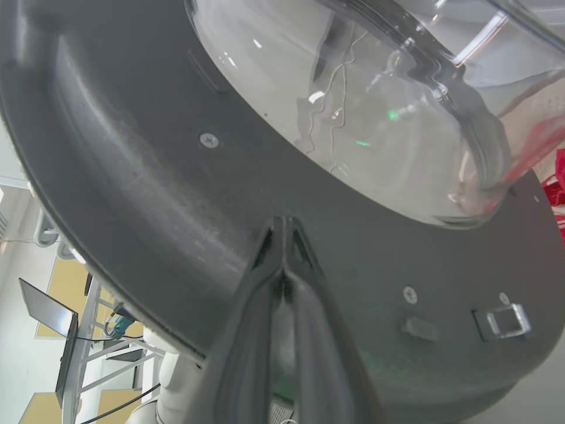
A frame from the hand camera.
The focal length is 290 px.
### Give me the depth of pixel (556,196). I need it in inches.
around 16.9 inches

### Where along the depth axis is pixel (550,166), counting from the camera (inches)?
around 17.6 inches

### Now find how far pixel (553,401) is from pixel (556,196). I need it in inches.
around 13.0 inches

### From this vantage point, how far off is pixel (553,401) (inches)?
around 17.7 inches

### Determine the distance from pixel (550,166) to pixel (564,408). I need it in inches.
around 15.0 inches

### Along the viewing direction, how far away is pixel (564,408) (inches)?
around 17.1 inches

